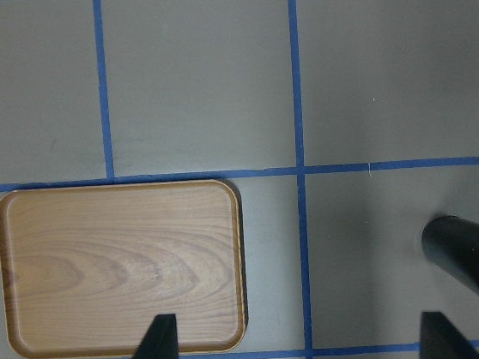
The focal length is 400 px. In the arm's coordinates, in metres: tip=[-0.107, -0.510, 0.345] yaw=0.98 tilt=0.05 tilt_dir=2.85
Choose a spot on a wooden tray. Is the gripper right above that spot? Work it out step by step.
Wooden tray: pixel (103, 259)
Going straight down, the gripper lands at: (279, 208)
Offset right in the picture ≈ -0.228 m
Offset up in the picture ≈ -0.065 m
Picture right, in the arm's axes = (cos(yaw), sin(yaw)) = (cos(0.98), sin(0.98)) = (0.557, 0.830)
Picture up, in the arm's axes = (-sin(yaw), cos(yaw)) = (-0.830, 0.557)
Move = offset right × picture right + offset up × picture up = -0.228 × (0.557, 0.830) + (-0.065) × (-0.830, 0.557) = (-0.073, -0.225) m
Goal = tip + move = (-0.107, -0.510) + (-0.073, -0.225) = (-0.180, -0.735) m
Distance to move = √((-0.073)² + (-0.225)²) = 0.237 m
Lined up (within 0.02 m)? 0.237 ≥ 0.02, so no
